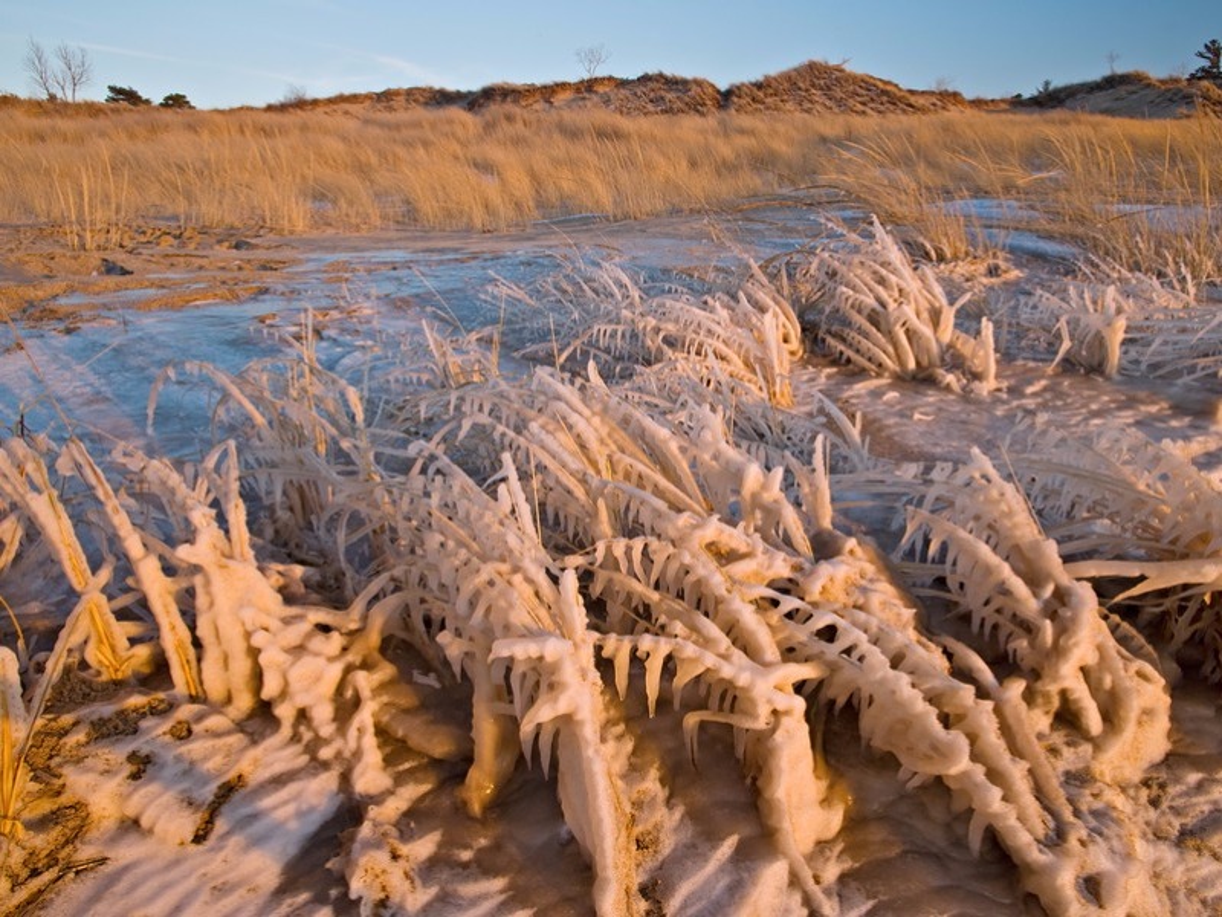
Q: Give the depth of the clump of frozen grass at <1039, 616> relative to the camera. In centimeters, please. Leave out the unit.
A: 115
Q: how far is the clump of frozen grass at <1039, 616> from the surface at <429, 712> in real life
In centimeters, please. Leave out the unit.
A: 66
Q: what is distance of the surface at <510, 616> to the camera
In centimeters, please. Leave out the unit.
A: 103
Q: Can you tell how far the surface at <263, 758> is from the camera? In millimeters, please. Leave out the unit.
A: 1087
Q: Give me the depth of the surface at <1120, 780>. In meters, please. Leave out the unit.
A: 1.11
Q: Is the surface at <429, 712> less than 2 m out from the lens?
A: yep
